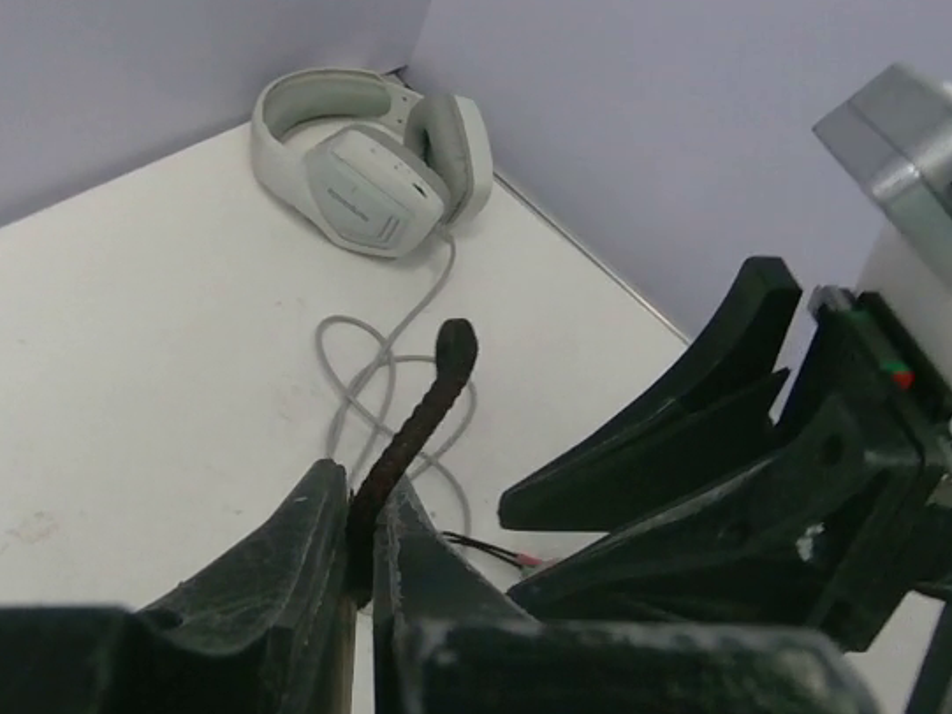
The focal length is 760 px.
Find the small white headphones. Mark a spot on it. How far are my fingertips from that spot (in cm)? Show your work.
Where the fingertips would meet: pixel (363, 478), depth ~ 14.9 cm
Small white headphones: pixel (380, 189), depth ~ 56.6 cm
Ahead = object depth - fingertip depth = 56.6 - 14.9 = 41.7 cm
Right of the fingertips ~ -0.2 cm
Down from the fingertips ~ -16.7 cm
Total distance = sqrt(ahead**2 + right**2 + down**2) = sqrt(41.7**2 + (-0.2)**2 + (-16.7)**2) = 44.9 cm
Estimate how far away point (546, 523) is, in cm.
26.7
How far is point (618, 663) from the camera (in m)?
0.03
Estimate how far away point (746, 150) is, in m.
0.63
